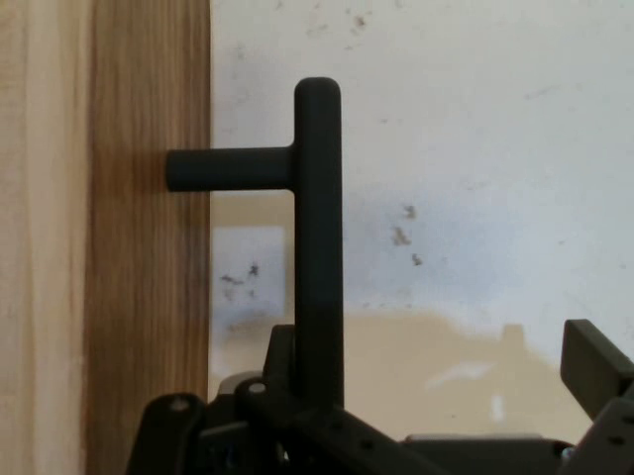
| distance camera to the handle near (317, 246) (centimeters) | 17.0 |
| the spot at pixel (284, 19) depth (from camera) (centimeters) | 26.6 |
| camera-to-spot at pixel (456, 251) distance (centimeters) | 24.8 |
